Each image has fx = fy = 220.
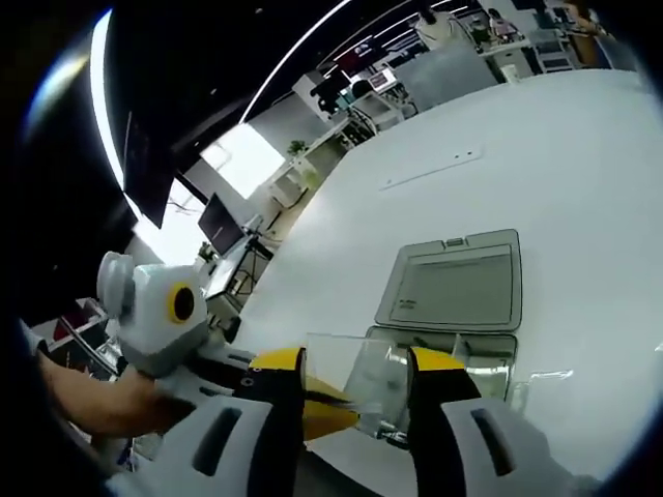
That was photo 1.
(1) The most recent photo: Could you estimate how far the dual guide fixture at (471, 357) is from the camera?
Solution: Approx. 0.6 feet
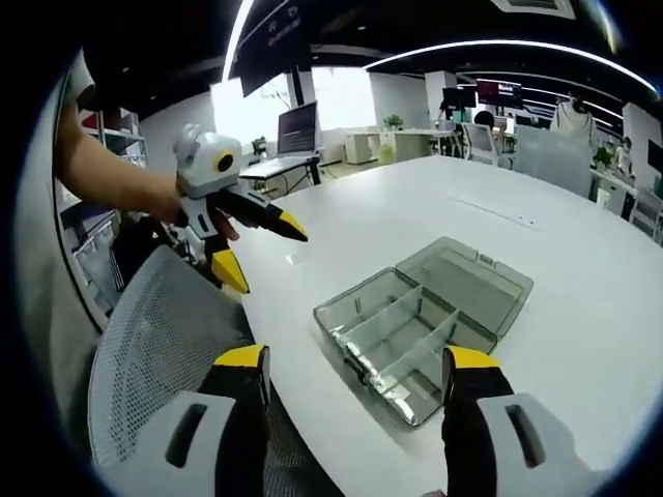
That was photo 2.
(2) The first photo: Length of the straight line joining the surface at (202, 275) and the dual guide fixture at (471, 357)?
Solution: Approx. 8.6 feet
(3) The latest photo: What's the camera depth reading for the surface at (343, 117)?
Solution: Approx. 14.4 feet
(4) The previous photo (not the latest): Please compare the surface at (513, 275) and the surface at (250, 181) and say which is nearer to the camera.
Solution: The surface at (513, 275)
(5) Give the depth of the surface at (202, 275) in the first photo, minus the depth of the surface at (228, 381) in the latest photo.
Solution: 6.6 feet
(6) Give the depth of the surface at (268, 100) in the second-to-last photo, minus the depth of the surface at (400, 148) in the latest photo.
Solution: 2.8 feet
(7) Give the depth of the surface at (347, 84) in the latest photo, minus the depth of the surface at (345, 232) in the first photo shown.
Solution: 11.5 feet
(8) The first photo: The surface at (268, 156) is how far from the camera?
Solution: Approx. 15.2 feet
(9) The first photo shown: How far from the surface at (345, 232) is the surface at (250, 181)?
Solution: Approx. 15.5 feet
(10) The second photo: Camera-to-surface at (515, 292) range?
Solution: Approx. 0.7 feet
